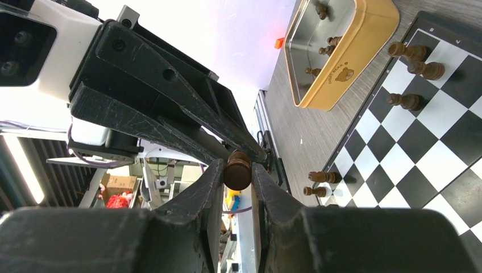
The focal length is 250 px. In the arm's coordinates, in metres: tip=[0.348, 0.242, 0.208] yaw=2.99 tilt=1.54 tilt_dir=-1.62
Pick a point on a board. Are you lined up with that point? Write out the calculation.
Board: pixel (406, 162)
Spot straight below the gripper: (460, 193)
Gap right in the image ≈ -0.033 m
Gap up in the image ≈ 0.043 m
Image right, in the arm's axes = (cos(yaw), sin(yaw)) = (cos(2.99), sin(2.99)) = (-0.989, 0.151)
Image up, in the arm's axes = (-sin(yaw), cos(yaw)) = (-0.151, -0.989)
Move = gap right × image right + gap up × image up = -0.033 × (-0.989, 0.151) + 0.043 × (-0.151, -0.989) = (0.026, -0.048) m
Target = tip + move = (0.348, 0.242) + (0.026, -0.048) = (0.374, 0.194) m
Length of the move = √(0.026² + (-0.048)²) = 0.055 m
Lined up (within 0.02 m)? 0.055 ≥ 0.02, so no
